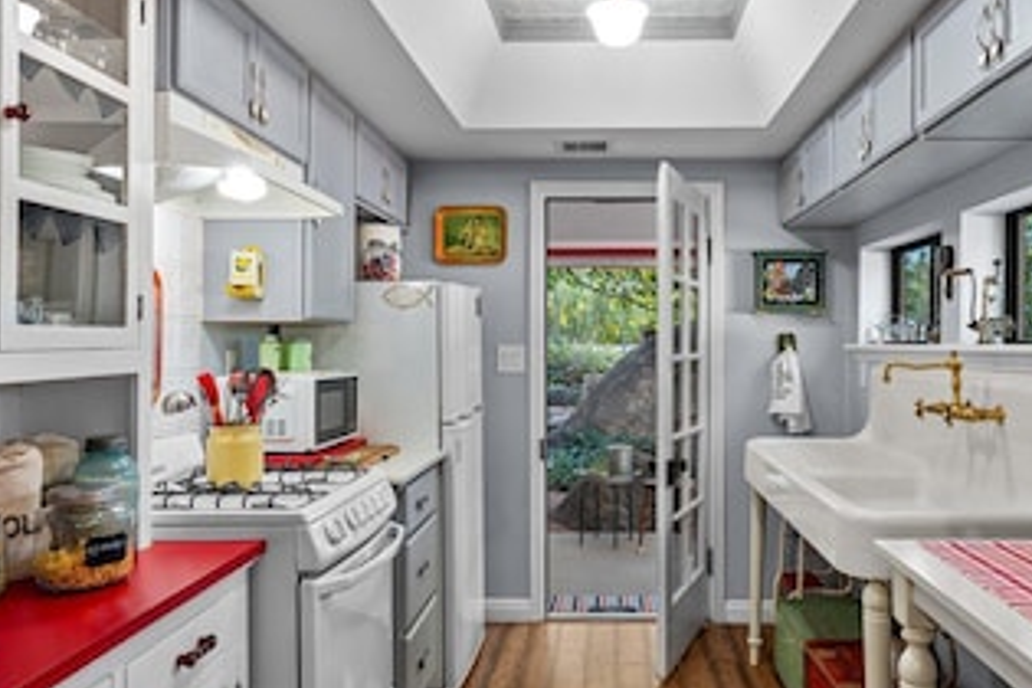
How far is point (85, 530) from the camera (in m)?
1.688
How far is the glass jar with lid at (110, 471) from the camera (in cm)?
185.5
